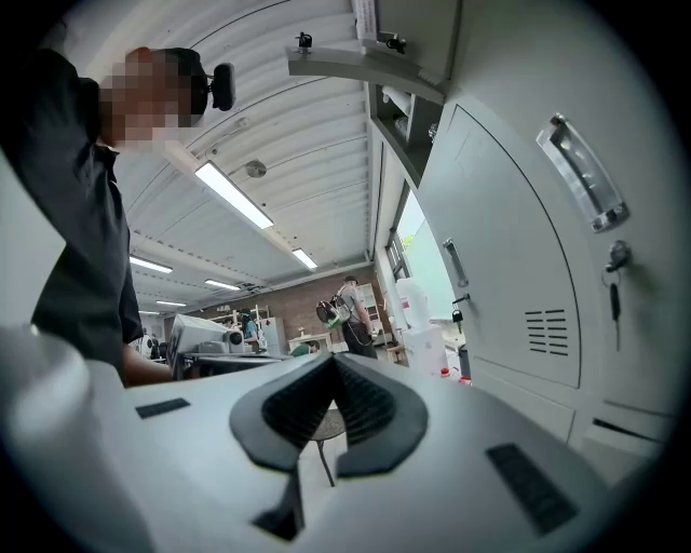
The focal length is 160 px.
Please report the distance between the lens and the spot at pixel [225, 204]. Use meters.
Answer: 1.512 meters
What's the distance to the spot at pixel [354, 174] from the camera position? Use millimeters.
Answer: 2038 millimeters
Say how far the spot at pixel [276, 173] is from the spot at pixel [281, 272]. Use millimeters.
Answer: 3424 millimeters
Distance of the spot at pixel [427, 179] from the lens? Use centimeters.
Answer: 33.8 centimeters
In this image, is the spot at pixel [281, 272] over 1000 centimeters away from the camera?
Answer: no
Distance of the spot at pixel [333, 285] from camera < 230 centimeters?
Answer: no
